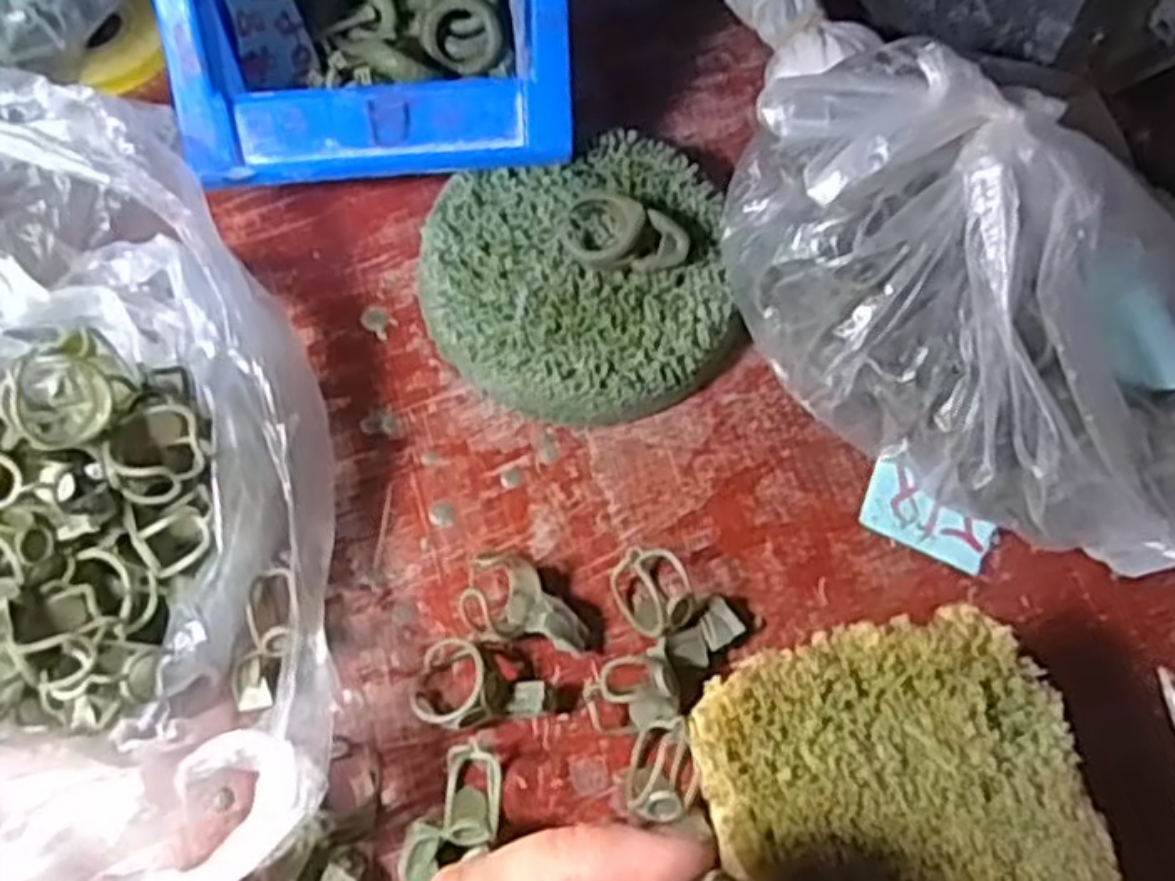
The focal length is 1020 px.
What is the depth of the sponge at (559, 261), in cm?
32.6
